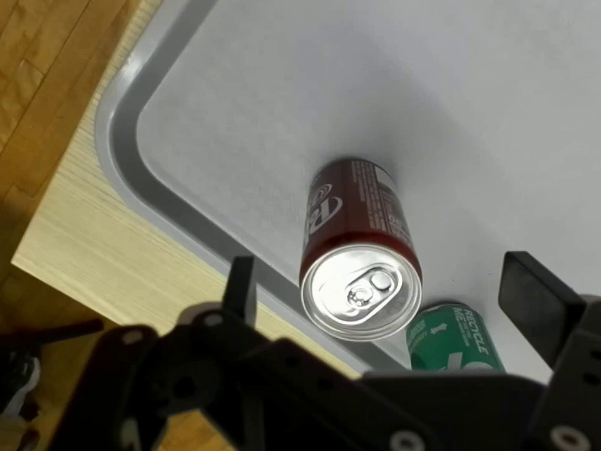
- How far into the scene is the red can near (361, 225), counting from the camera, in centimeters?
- 20.7 cm.
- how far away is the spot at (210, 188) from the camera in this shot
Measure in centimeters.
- Roughly 30.5 cm from the viewpoint.
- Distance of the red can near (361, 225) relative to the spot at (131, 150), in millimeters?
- Just about 167 mm.
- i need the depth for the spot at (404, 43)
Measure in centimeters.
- The camera is 25.3 cm from the spot at (404, 43).
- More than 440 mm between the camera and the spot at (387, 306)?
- nope
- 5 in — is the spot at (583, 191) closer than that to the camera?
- nope
